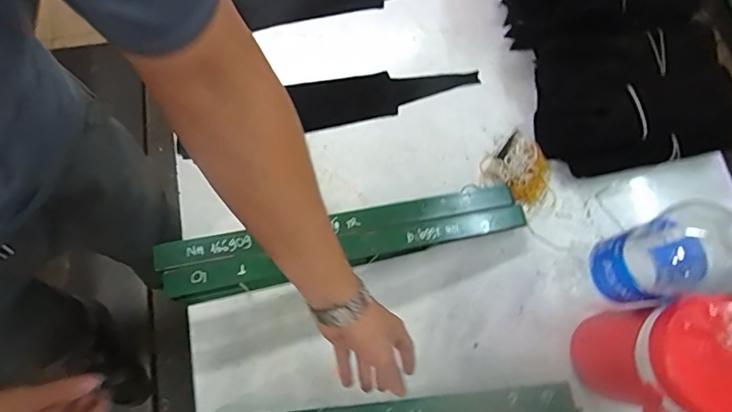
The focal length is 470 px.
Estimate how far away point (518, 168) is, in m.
0.704
